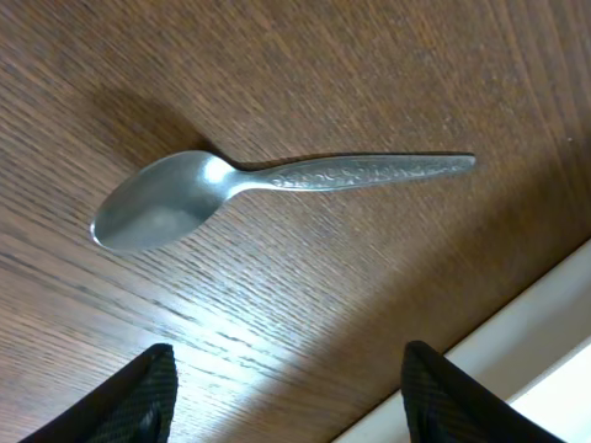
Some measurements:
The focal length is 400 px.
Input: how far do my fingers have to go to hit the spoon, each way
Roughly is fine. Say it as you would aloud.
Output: Three centimetres to the left, three centimetres up and three centimetres forward
